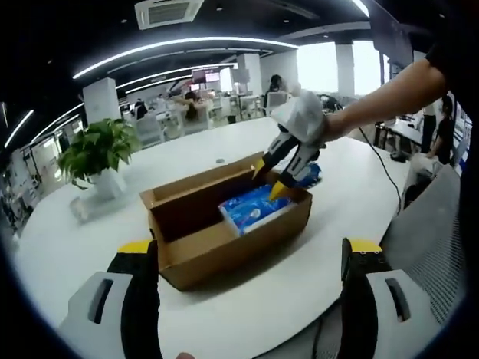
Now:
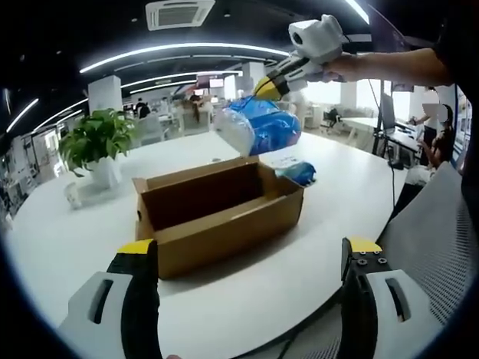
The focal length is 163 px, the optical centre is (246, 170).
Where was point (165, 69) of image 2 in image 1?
[160, 66]
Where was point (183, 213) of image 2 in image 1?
[193, 223]
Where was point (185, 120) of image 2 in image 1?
[183, 116]
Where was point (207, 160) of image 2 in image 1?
[211, 162]
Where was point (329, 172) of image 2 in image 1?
[333, 169]
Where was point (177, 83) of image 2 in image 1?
[172, 80]
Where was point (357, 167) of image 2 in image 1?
[360, 163]
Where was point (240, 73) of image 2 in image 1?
[235, 65]
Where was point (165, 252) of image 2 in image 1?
[183, 269]
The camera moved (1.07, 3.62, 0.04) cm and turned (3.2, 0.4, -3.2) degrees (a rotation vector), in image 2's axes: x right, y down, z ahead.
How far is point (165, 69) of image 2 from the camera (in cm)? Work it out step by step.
In image 1: (160, 66)
Lens distortion: too large to triangulate
Depth by eye ~ 471.0 cm
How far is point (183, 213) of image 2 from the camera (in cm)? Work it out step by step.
In image 1: (193, 223)
Lens distortion: too large to triangulate
Depth by eye ~ 33.2 cm
